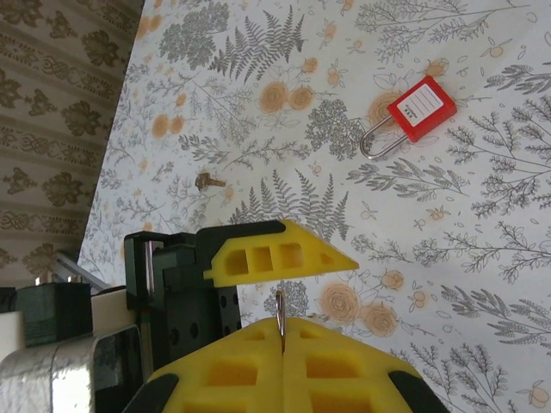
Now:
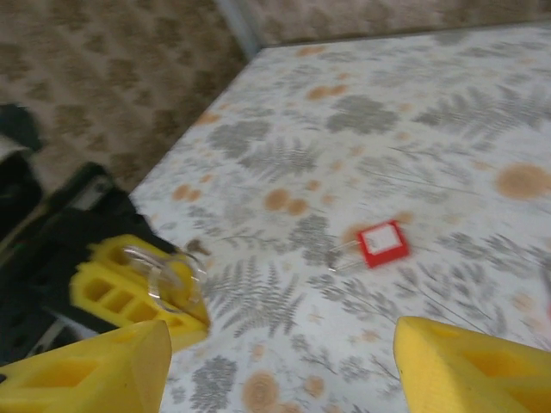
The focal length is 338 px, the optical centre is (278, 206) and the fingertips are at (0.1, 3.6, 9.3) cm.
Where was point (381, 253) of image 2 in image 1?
[424, 120]
